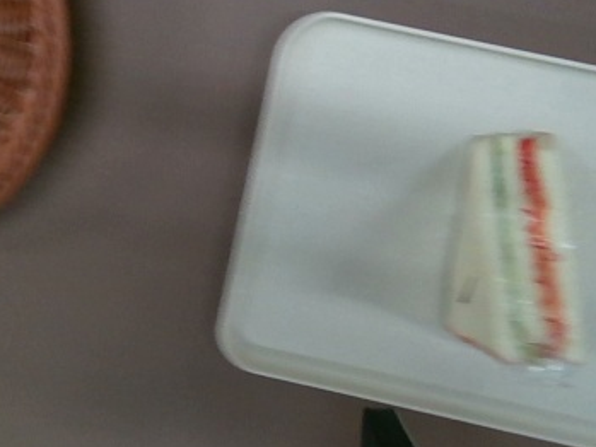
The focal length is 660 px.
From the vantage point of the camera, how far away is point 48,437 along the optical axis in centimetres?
54.2

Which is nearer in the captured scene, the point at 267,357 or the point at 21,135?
the point at 21,135

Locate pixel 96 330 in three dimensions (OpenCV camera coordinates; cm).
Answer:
(-15.8, 8.3, 50.5)

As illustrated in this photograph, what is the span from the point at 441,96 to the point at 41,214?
0.958ft

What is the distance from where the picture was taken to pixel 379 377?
1.668ft

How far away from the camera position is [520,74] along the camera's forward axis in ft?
1.41

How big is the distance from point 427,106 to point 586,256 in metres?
0.15

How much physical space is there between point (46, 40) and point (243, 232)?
0.611 ft

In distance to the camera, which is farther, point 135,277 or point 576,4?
point 135,277

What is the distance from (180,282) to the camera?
0.49 metres

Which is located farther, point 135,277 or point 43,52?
point 135,277

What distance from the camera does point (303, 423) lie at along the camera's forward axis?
0.53m

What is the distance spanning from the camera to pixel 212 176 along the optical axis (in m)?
0.46

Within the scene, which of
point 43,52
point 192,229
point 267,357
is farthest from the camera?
point 267,357

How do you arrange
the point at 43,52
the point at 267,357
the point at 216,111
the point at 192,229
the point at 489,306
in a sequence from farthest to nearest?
1. the point at 267,357
2. the point at 192,229
3. the point at 216,111
4. the point at 489,306
5. the point at 43,52

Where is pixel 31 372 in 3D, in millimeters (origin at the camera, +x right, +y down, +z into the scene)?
(-217, 122, 520)

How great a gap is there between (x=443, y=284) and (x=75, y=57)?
0.30 meters

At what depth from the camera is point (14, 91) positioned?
0.42 meters

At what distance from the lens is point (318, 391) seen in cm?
51.7

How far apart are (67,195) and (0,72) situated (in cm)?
9.8

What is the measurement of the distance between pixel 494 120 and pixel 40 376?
394 mm

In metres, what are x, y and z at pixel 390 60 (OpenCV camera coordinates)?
(0.057, -0.104, 0.427)

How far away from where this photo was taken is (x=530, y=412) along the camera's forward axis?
0.51 meters
